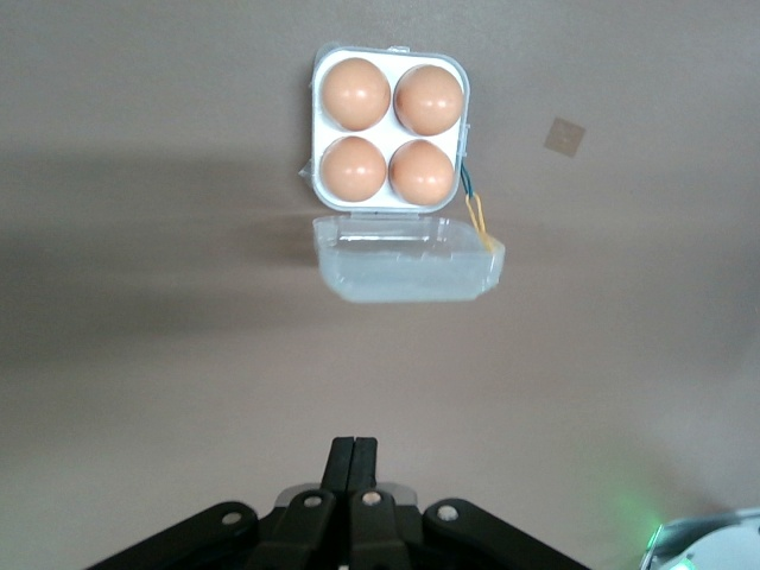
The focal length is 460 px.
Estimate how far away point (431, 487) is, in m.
0.486
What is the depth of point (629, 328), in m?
0.449
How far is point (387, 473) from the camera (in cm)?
46.4
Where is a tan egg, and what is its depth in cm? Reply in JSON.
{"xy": [355, 93], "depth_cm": 26.6}
